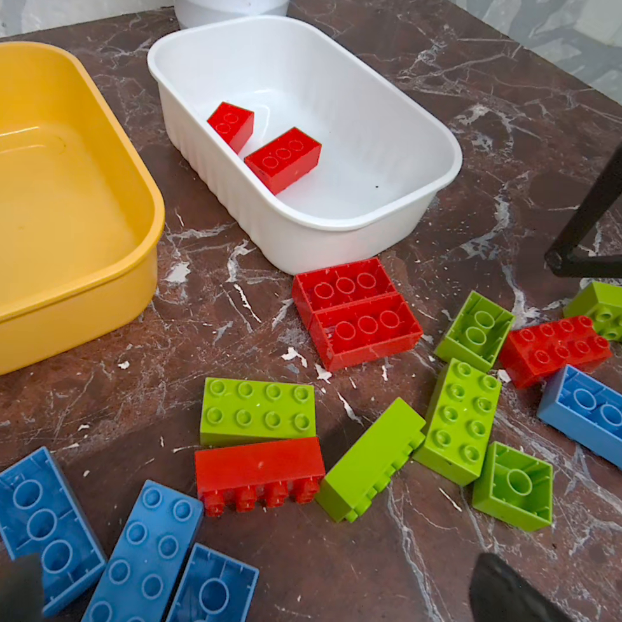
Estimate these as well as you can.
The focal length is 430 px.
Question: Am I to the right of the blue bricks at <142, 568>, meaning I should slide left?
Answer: yes

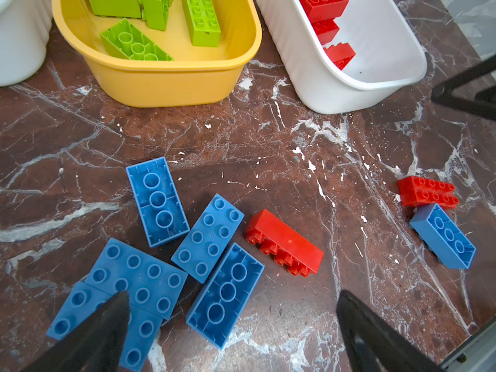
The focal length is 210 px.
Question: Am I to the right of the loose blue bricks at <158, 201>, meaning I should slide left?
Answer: yes

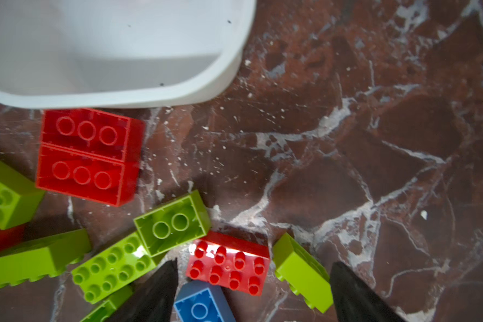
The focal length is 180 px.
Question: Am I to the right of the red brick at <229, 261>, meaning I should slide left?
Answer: yes

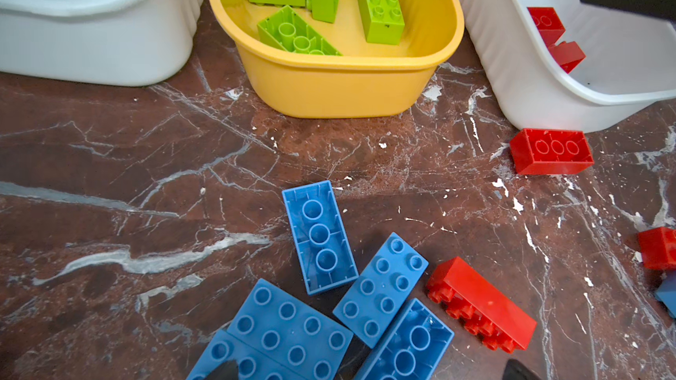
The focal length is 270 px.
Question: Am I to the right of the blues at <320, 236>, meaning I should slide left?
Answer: yes

